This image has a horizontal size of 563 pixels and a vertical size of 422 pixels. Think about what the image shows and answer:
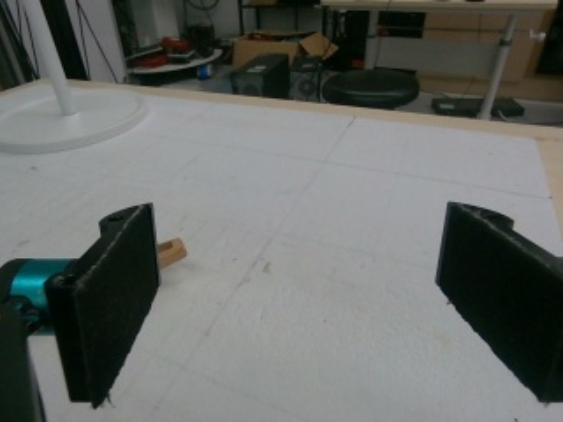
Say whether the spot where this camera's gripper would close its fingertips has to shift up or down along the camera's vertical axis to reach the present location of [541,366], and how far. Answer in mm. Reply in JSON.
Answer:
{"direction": "down", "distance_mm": 21}

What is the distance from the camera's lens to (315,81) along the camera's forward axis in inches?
74.61

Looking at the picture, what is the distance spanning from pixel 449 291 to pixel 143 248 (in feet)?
0.252

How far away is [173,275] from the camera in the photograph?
0.263 meters

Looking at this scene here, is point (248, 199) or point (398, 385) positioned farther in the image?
point (248, 199)

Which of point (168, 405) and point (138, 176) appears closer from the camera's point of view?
point (168, 405)

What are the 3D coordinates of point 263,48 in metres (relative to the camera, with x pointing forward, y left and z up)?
(2.699, 0.134, 1.154)

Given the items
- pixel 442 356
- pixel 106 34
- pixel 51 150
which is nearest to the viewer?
pixel 442 356

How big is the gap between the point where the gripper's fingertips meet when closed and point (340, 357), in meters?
0.125

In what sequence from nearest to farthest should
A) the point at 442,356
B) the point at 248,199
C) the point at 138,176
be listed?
the point at 442,356
the point at 248,199
the point at 138,176

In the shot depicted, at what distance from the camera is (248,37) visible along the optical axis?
2946 millimetres

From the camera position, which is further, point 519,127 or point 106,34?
point 106,34

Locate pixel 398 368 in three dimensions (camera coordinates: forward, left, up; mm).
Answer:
(204, -61, -83)

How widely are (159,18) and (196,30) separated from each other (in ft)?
1.182

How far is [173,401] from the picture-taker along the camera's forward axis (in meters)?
0.189

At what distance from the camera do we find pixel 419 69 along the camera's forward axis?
194.9 cm

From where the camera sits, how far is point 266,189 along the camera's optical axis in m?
0.354

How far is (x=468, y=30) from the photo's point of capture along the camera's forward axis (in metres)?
1.991

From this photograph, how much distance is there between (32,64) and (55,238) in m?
1.310

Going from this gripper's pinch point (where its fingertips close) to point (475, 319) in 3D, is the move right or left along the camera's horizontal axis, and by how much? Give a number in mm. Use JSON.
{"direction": "right", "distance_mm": 42}

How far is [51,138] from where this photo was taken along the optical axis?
17.50 inches

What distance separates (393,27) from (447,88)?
0.514 m

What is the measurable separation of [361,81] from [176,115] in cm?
95.3

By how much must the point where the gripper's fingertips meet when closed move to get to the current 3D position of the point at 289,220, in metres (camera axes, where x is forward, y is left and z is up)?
(0.201, -0.004, -0.002)

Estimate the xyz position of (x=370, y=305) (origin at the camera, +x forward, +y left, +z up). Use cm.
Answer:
(23.9, -5.4, -5.8)

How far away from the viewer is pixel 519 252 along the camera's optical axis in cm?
7.5

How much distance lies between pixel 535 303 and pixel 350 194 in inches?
10.81
